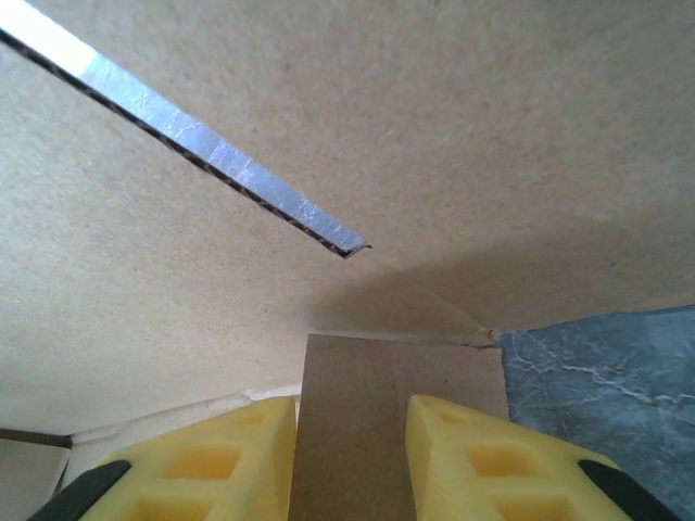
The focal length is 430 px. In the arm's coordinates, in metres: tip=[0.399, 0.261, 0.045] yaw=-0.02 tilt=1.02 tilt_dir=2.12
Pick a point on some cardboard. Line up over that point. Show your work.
Cardboard: pixel (351, 464)
Where the gripper would land: (353, 416)
Offset right in the image ≈ 0.004 m
Offset up in the image ≈ -0.009 m
Image right, in the arm's axes = (cos(yaw), sin(yaw)) = (cos(-0.02), sin(-0.02)) = (1.000, -0.020)
Image up, in the arm's axes = (-sin(yaw), cos(yaw)) = (0.020, 1.000)
Move = offset right · image right + offset up · image up = 0.004 · (1.000, -0.020) + (-0.009) · (0.020, 1.000) = (0.004, -0.009) m
New position = tip + move = (0.399, 0.261) + (0.004, -0.009) = (0.403, 0.252) m
Distance to move = √(0.004² + (-0.009)²) = 0.010 m
Already lined up (within 0.02 m)? 0.010 < 0.02, so yes
